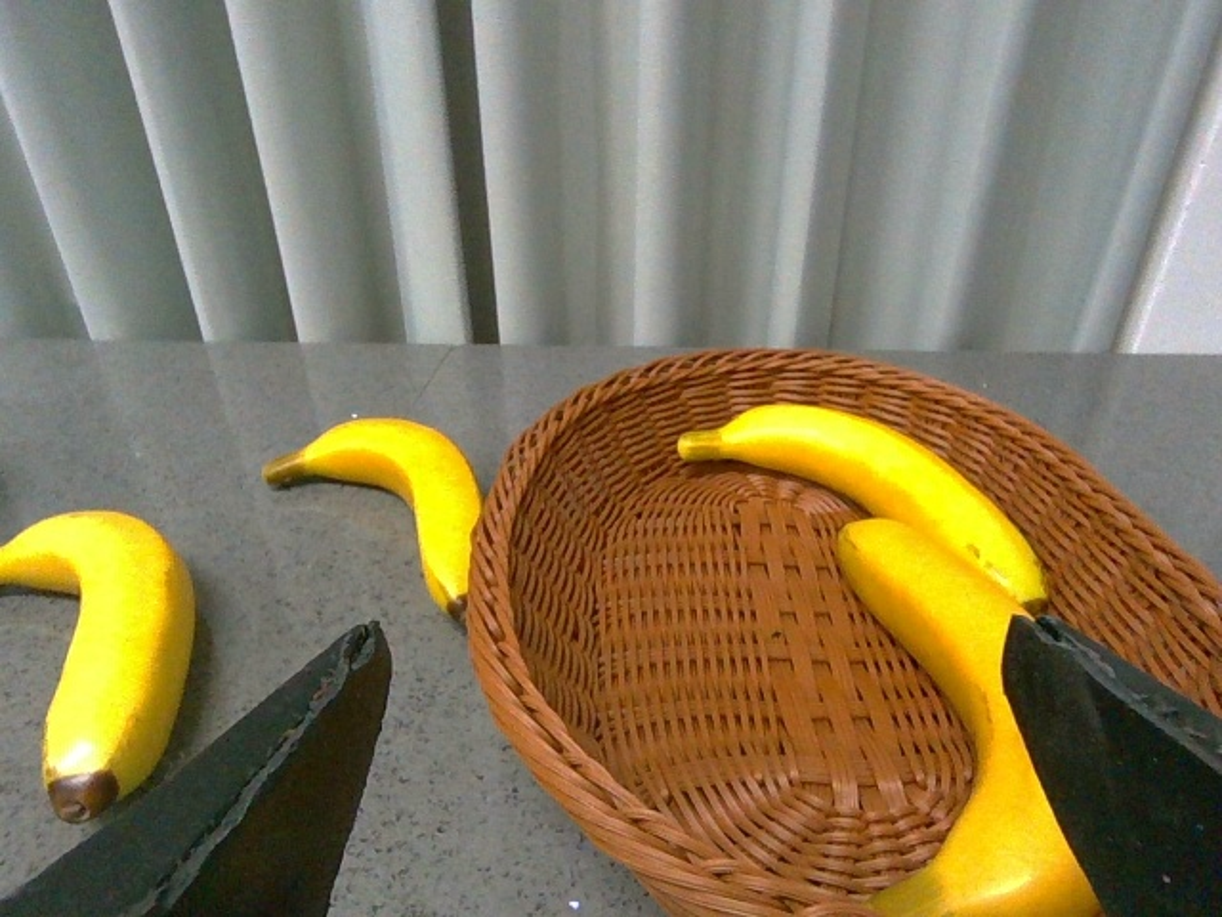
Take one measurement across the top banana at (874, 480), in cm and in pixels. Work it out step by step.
Real size ≈ 15.9 cm
Opposite edges: (733, 419), (1029, 548)
Apparent size = √((1029 − 733)² + (548 − 419)²) = 323 px
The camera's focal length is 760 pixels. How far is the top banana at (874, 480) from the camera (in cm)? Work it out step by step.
Distance from the camera = focal length × real size / apparent size = 760 × 15.9 / 323 = 37.4 cm
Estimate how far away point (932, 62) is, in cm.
55.9
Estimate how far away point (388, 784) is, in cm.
26.8
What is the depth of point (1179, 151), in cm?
57.0
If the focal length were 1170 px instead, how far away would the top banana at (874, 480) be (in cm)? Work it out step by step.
Distance from the camera = focal length × real size / apparent size = 1170 × 15.9 / 323 = 57.6 cm
